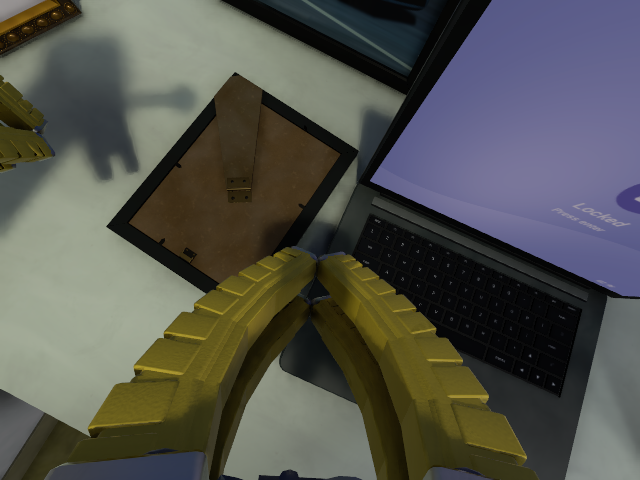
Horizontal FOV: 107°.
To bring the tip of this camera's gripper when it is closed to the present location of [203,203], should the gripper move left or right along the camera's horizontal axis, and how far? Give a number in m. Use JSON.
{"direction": "left", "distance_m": 0.134}

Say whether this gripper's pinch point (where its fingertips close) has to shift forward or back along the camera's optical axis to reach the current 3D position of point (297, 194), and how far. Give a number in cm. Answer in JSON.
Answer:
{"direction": "forward", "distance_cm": 14.8}

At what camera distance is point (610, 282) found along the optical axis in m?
0.259

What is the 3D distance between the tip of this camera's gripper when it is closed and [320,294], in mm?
134

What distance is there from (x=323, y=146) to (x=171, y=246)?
8.56 inches

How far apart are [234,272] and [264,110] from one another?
20.7 cm

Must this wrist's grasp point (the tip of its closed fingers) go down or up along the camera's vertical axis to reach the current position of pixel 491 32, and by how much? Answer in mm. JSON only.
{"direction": "up", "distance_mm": 121}

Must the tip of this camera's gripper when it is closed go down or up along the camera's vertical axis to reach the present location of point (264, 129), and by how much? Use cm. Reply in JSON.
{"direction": "up", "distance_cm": 16.6}

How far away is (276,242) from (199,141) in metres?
0.158

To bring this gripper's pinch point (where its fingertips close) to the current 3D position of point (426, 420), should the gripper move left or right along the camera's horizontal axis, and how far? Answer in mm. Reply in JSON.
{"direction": "right", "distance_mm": 31}

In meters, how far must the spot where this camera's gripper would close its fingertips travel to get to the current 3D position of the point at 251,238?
0.159

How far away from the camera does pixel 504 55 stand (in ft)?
0.374

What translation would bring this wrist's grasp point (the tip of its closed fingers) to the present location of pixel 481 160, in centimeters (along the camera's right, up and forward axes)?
(12.5, 8.6, 3.4)

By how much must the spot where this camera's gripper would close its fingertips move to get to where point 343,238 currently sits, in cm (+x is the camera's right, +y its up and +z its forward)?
(3.2, 2.9, 14.0)

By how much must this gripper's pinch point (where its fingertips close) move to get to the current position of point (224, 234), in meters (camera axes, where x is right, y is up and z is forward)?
(-0.108, 0.033, 0.135)

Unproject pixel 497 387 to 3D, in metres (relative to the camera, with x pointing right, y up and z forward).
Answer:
(0.202, -0.168, 0.271)

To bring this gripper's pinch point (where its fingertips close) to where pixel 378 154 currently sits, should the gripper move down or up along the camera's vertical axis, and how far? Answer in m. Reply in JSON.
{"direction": "up", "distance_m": 0.107}

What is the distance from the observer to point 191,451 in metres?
0.045

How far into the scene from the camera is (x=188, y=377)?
0.197ft

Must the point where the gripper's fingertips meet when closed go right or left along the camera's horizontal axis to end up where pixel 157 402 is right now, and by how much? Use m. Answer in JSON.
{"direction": "left", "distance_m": 0.032}
